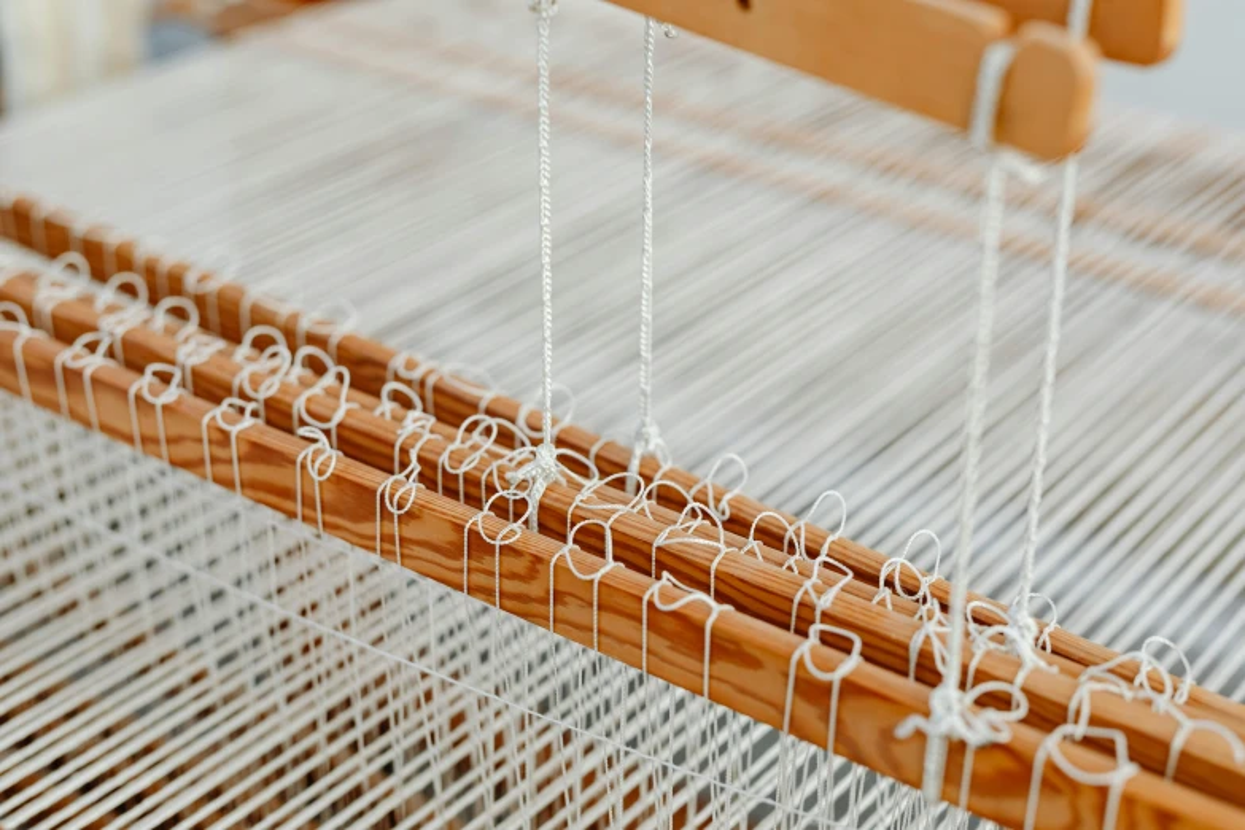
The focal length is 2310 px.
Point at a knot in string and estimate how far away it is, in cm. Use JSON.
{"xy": [967, 716], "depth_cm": 69.7}
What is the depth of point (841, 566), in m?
0.788
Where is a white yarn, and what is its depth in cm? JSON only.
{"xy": [973, 430], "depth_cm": 66.7}
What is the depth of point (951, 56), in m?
0.637
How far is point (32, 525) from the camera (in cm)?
101.9
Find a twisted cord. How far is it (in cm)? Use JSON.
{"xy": [649, 247], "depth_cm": 78.5}
